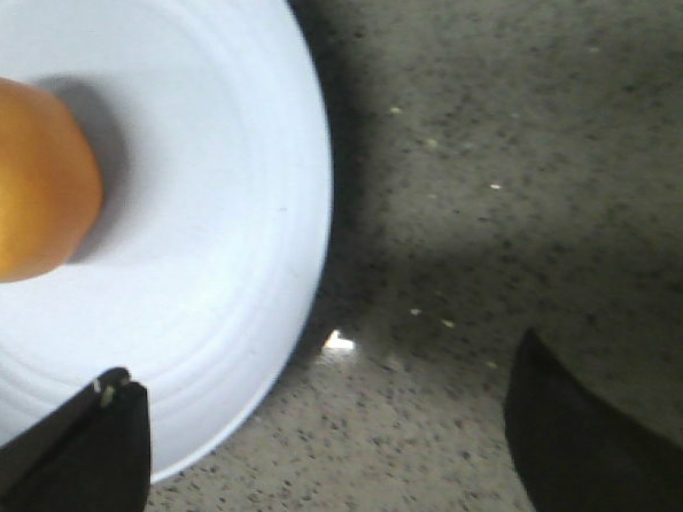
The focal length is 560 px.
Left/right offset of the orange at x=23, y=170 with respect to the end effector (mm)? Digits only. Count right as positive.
-95
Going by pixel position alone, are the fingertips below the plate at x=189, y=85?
Yes.
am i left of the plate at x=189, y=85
No.
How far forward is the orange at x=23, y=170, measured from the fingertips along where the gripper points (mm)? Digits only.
79
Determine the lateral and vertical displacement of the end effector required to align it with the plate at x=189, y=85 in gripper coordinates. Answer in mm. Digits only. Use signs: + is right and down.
-51, -53
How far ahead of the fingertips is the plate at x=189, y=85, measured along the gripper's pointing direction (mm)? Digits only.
131
